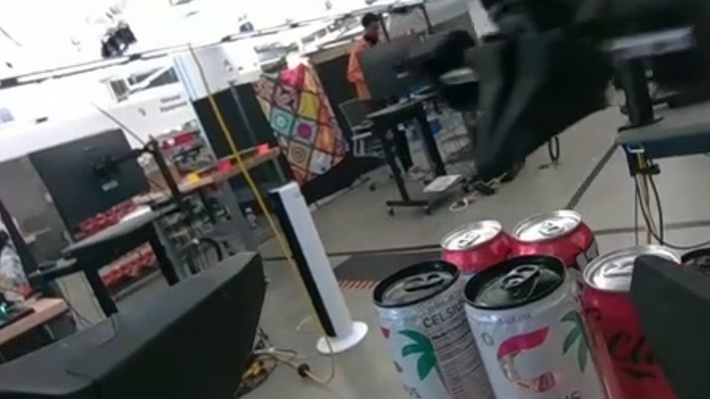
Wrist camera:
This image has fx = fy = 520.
(1) how far ahead of the gripper tips is the cans along its axis
Solution: I'd say 10.2 cm.
(2) Is the cans to your left, gripper-wise? (yes/no)
Solution: no
